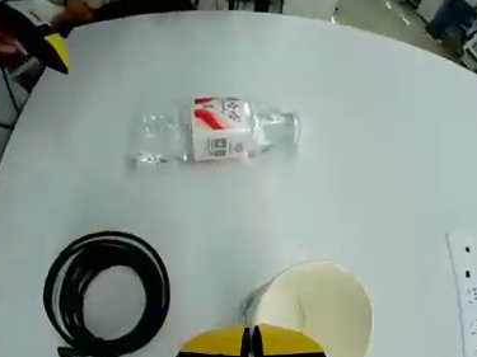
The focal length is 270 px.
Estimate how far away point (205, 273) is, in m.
0.22
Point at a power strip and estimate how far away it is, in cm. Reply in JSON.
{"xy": [464, 258], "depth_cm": 25.6}
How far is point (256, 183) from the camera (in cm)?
26.4
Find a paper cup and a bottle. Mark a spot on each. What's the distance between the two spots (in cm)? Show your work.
Paper cup: at (314, 299), depth: about 12.1 cm
Bottle: at (221, 127), depth: about 22.5 cm
Difference in the image plane: about 12.4 cm
Depth difference = 22.5 - 12.1 = 10.4 cm
Straight-line distance = sqrt(difference in the image plane^2 + depth difference^2) = sqrt(12.4^2 + 10.4^2) = 16.2 cm
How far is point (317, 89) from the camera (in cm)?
33.7
